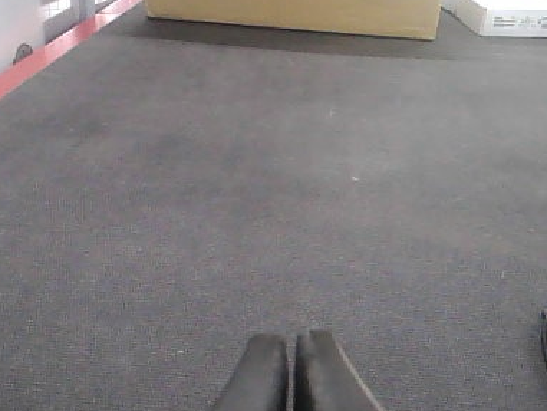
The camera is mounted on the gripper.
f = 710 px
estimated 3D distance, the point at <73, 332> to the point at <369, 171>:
30.8 cm
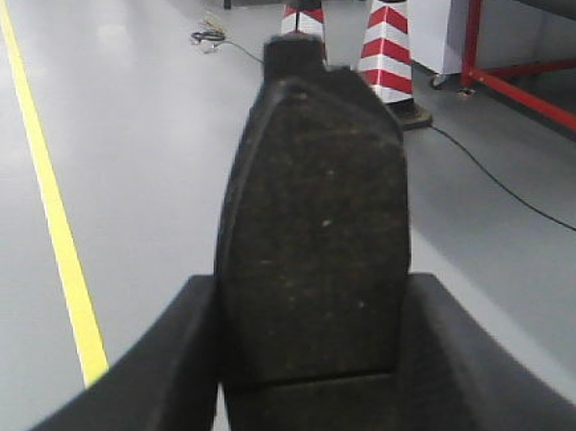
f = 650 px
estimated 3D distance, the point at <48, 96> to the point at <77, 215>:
107.0 cm
